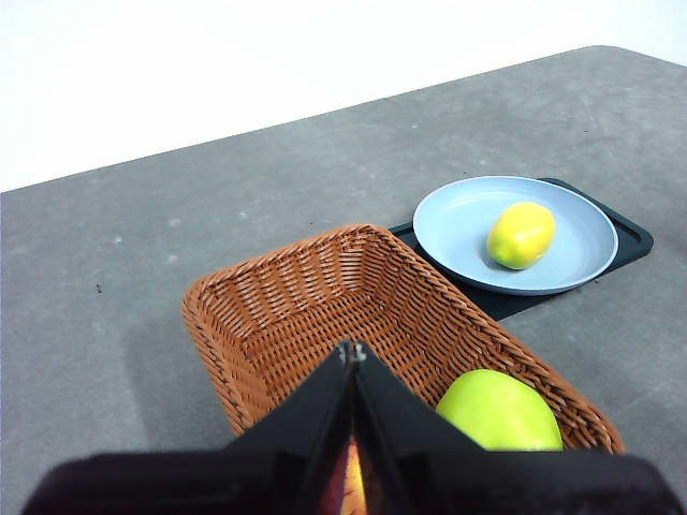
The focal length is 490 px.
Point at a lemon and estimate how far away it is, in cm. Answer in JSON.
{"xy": [521, 236], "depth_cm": 45.5}
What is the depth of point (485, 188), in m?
0.578
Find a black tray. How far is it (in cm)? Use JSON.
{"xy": [636, 241], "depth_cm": 51.7}
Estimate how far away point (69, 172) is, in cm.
67.9
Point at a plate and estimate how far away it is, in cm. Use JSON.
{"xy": [454, 219], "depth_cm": 55.2}
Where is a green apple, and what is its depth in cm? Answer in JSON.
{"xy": [495, 408], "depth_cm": 27.7}
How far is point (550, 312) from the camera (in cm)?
44.9
